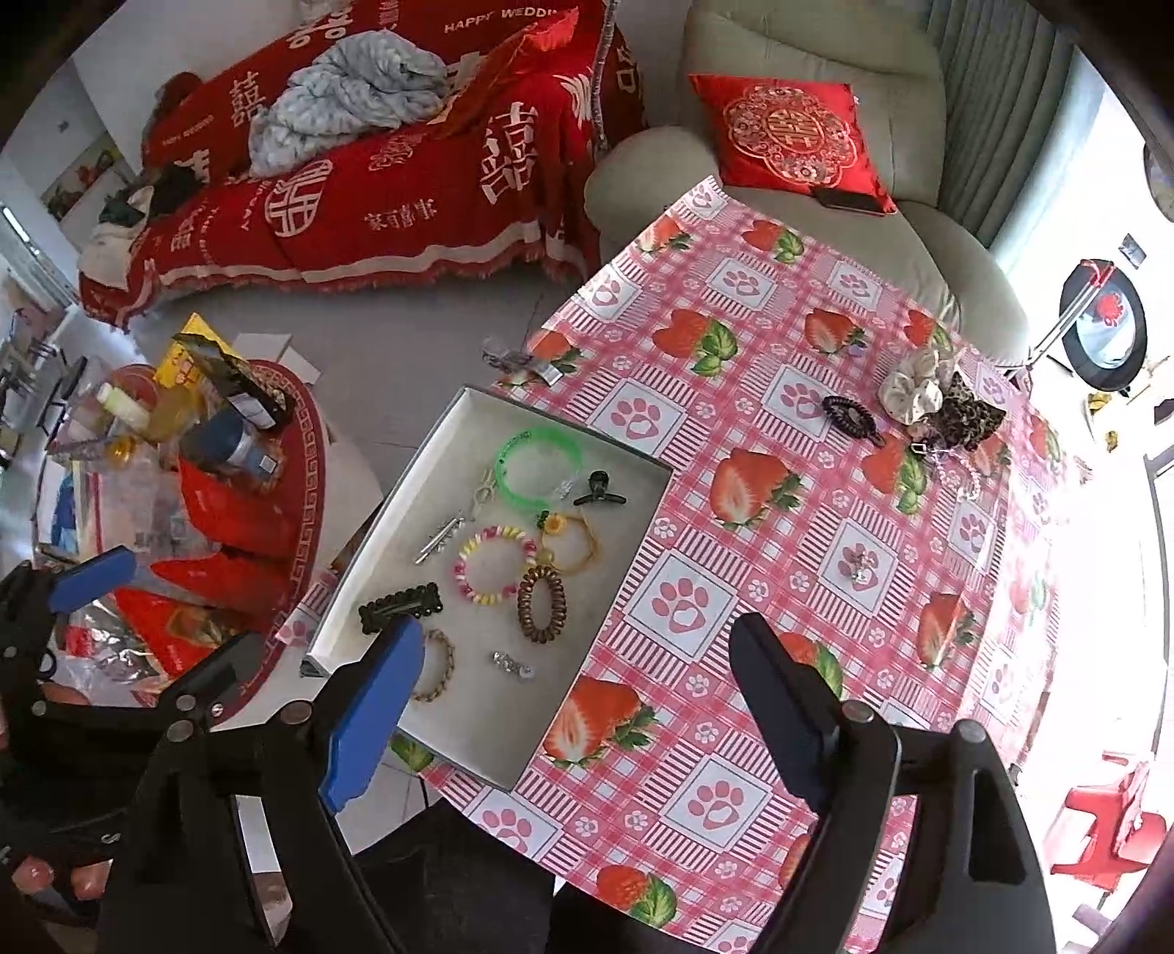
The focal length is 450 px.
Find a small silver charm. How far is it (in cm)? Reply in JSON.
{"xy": [503, 660], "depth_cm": 34.6}
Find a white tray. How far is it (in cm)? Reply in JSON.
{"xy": [491, 720], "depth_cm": 33.0}
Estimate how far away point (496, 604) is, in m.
0.36
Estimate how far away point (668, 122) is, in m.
1.14
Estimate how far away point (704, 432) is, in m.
0.41
